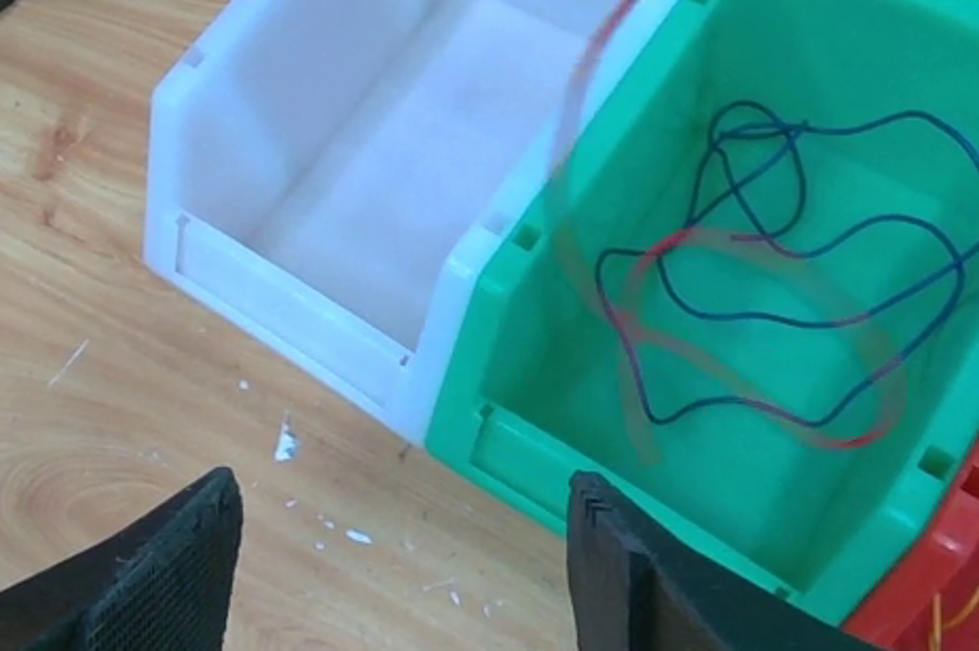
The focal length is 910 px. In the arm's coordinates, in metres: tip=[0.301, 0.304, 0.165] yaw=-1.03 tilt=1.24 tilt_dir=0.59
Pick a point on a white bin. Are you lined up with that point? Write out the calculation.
White bin: pixel (360, 100)
Going straight down, the gripper lands at: (497, 606)
Offset right in the image ~ -0.048 m
Offset up in the image ~ 0.191 m
Image right, in the arm's axes = (cos(yaw), sin(yaw)) = (cos(-1.03), sin(-1.03)) = (0.515, -0.857)
Image up, in the arm's axes = (-sin(yaw), cos(yaw)) = (0.857, 0.515)
Move = offset right * image right + offset up * image up = -0.048 * (0.515, -0.857) + 0.191 * (0.857, 0.515) = (0.139, 0.140) m
Goal = tip + move = (0.301, 0.304) + (0.139, 0.140) = (0.440, 0.444) m
Distance to move = sqrt(0.139**2 + 0.140**2) = 0.197 m
Lined up (within 0.02 m)? 0.197 >= 0.02, so no
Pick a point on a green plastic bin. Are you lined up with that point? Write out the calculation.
Green plastic bin: pixel (815, 30)
Going straight down, the gripper lands at: (497, 606)
Offset right in the image ~ 0.106 m
Offset up in the image ~ 0.159 m
Image right, in the arm's axes = (cos(yaw), sin(yaw)) = (cos(-1.03), sin(-1.03)) = (0.515, -0.857)
Image up, in the arm's axes = (-sin(yaw), cos(yaw)) = (0.857, 0.515)
Move = offset right * image right + offset up * image up = 0.106 * (0.515, -0.857) + 0.159 * (0.857, 0.515) = (0.191, -0.009) m
Goal = tip + move = (0.301, 0.304) + (0.191, -0.009) = (0.492, 0.295) m
Distance to move = sqrt(0.191**2 + (-0.009)**2) = 0.191 m
Lined up (within 0.02 m)? 0.191 >= 0.02, so no
